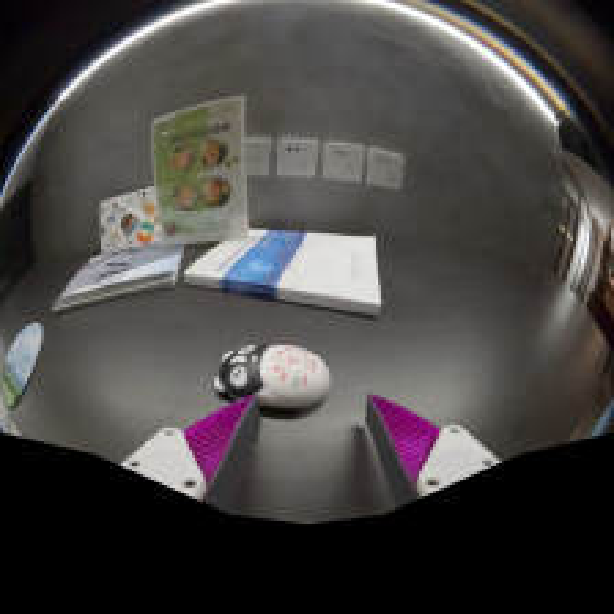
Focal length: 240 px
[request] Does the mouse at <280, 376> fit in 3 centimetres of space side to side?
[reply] no
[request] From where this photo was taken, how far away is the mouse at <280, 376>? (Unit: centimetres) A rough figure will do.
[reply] Somewhere near 17 centimetres.
